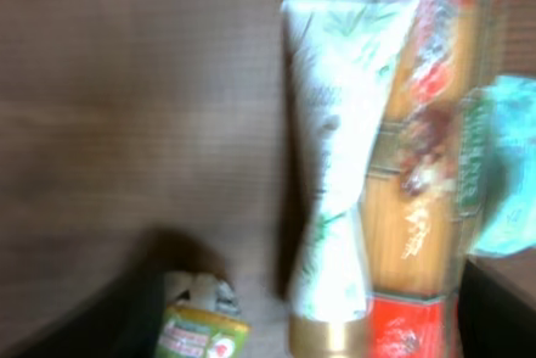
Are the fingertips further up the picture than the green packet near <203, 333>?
yes
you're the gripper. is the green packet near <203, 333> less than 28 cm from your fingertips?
yes
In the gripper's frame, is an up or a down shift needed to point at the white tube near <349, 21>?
up
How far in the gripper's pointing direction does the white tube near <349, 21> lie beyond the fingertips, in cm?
15.1 cm
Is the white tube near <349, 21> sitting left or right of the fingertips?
right
